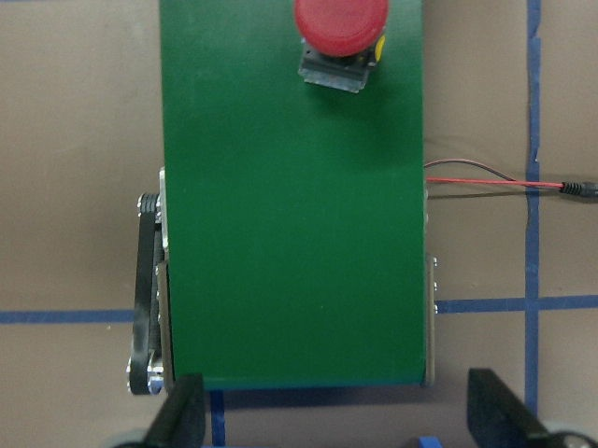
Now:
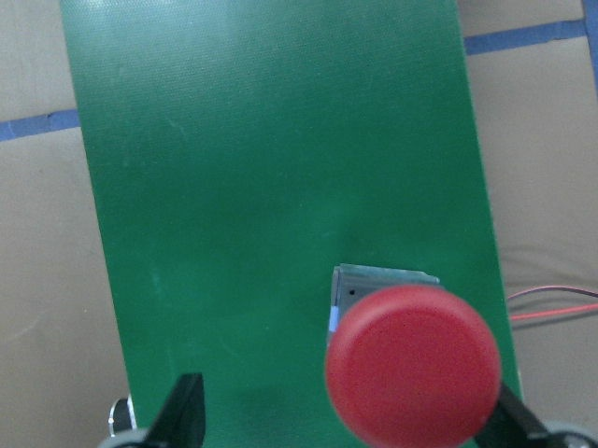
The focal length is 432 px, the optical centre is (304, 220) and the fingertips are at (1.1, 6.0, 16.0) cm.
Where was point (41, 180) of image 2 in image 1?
[105, 33]
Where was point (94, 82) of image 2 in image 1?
out of view
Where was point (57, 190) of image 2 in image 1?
[116, 43]
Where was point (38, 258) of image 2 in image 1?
[93, 93]
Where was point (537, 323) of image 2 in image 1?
[454, 195]
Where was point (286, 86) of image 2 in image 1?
out of view
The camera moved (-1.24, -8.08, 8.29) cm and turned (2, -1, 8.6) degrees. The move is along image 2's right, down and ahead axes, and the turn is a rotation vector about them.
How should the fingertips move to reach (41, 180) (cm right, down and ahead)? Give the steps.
In image 1: (105, 33)
Lens distortion: small
With the camera's turn undone = (105, 33) rotated by (-2, 1, -8.6) degrees = (93, 82)
Disparity in y = 82 - 180 = -98 px
Pixels from centre = 82 - 220 = -138 px
Depth = (focal length * move down - pixels from centre * move ahead) / disparity = (432 * (-8.08) - (-138) * 8.29) / (-98) = (-3490.56 - (-1144.02)) / (-98) = -2346.54 / (-98) = 23.9 cm
Right of the camera = (x - centre x) * depth / focal length = (41 - 304) * 23.9 / 432 = -14.6 cm
Down from the camera = (y - centre y) * depth / focal length = (180 - 220) * 23.9 / 432 = -2.2 cm
From the fingertips = (right, down, depth) - fingertips = (-14.6, -2.2, 23.9) - (1.1, 6.0, 16.0) = (-15.7, -8.2, 7.9) cm
Would closing now pinch that exact spot? no
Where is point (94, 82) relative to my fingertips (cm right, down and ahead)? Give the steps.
In image 1: out of view, so can't triangulate
Depth by eye: about 16.4 cm
Right of the camera = (x - centre x) * depth / focal length = (94 - 304) * 16.4 / 432 = -8.0 cm
Down from the camera = (y - centre y) * depth / focal length = (82 - 220) * 16.4 / 432 = -5.2 cm
From the fingertips = (right, down, depth) - fingertips = (-8.0, -5.2, 16.4) - (1.1, 6.0, 16.0) = (-9.1, -11.2, 0.4) cm
Would closing now pinch that exact spot? no
